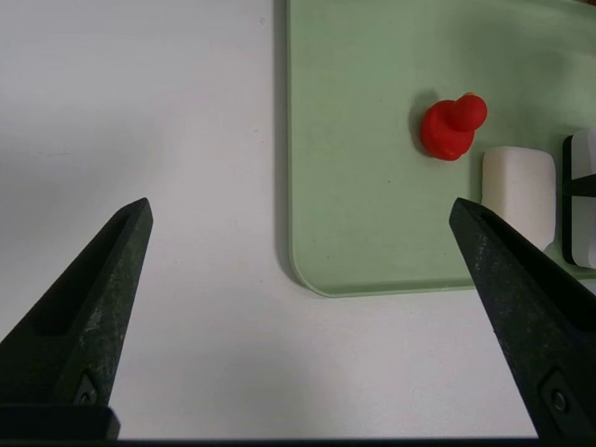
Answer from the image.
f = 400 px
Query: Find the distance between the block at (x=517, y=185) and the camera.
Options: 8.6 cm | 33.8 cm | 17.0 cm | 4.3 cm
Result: 33.8 cm
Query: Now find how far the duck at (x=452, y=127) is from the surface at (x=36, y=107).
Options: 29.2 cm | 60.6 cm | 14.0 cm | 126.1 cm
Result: 29.2 cm
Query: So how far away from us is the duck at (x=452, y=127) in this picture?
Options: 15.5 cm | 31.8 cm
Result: 31.8 cm
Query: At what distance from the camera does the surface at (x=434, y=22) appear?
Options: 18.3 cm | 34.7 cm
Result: 34.7 cm
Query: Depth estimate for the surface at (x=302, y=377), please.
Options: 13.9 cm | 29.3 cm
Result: 29.3 cm
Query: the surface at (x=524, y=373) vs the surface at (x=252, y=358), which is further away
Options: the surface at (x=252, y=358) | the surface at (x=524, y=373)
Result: the surface at (x=252, y=358)
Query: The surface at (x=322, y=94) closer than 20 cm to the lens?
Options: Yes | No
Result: No
